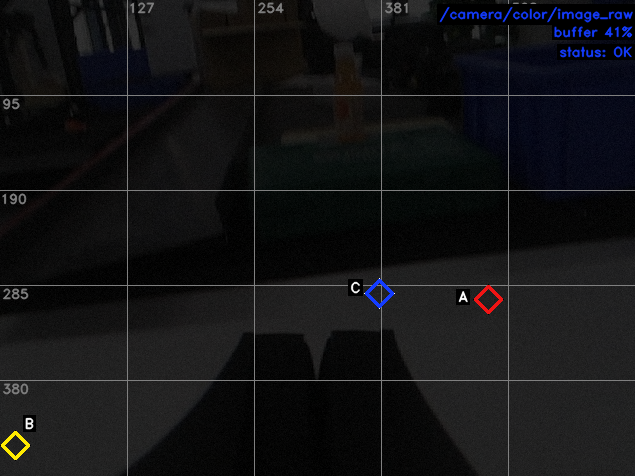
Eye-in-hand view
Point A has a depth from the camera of 0.668 metres.
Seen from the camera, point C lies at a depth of 0.710 metres.
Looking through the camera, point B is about 0.512 metres away.
